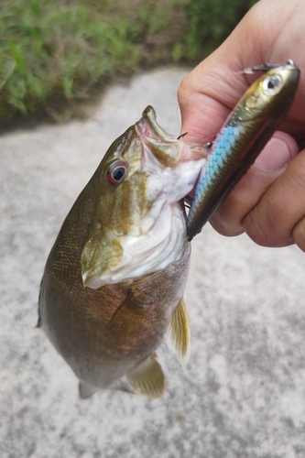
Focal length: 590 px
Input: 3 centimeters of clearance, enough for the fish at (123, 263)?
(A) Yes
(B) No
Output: (B)
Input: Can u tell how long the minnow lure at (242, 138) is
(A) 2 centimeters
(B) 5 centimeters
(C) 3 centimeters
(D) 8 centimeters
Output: (D)
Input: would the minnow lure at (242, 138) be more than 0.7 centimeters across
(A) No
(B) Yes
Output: (B)
